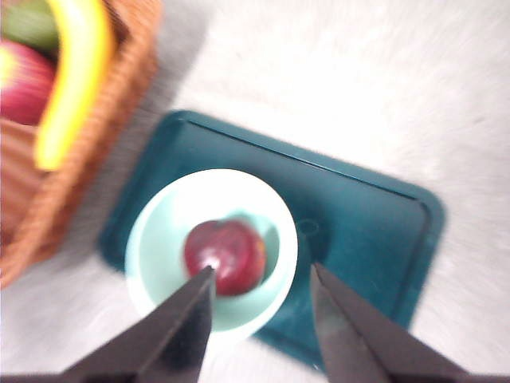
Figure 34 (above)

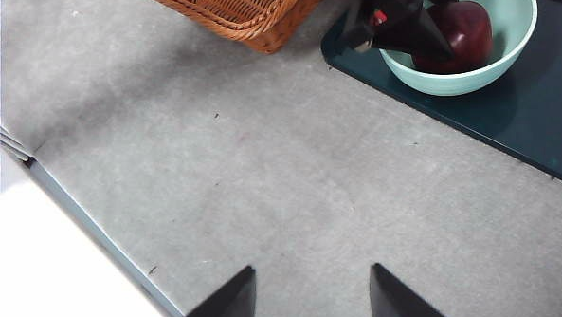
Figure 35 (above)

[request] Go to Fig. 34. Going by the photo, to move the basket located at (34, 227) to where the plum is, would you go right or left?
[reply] right
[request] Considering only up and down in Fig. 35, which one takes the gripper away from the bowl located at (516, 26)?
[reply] down
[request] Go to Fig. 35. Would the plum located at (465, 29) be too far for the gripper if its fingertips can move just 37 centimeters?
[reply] no
